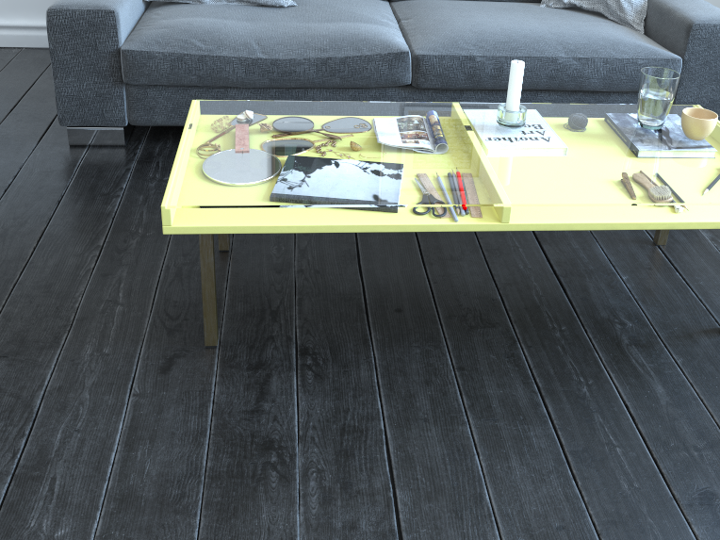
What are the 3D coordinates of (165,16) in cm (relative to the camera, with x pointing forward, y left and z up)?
(289, 69, 90)

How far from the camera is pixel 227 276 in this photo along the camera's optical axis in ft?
7.16

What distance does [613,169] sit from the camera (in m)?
11.2

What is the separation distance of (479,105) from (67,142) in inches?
399

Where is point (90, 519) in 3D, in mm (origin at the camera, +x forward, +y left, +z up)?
(1507, 464, -426)

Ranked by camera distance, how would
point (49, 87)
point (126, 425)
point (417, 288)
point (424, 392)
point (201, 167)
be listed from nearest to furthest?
1. point (126, 425)
2. point (424, 392)
3. point (417, 288)
4. point (49, 87)
5. point (201, 167)

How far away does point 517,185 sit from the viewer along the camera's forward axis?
37.2ft

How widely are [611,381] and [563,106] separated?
35.9ft

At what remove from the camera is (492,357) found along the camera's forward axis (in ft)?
6.32

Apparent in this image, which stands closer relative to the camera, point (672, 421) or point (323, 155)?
point (672, 421)

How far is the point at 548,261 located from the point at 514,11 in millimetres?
1308

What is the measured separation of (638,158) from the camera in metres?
11.1

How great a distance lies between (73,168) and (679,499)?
2028mm

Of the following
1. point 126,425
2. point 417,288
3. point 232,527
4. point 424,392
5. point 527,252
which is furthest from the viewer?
point 527,252

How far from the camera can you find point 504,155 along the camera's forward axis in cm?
1157

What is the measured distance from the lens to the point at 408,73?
2747 millimetres

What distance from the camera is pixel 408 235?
2394 millimetres

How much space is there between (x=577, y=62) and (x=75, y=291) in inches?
69.6

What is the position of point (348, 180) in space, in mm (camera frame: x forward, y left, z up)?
(11517, 164, 1248)

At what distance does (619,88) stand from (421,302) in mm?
1262

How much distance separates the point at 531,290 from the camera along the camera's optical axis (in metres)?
2.16

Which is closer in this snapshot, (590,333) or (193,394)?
(193,394)

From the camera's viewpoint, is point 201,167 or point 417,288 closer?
point 417,288
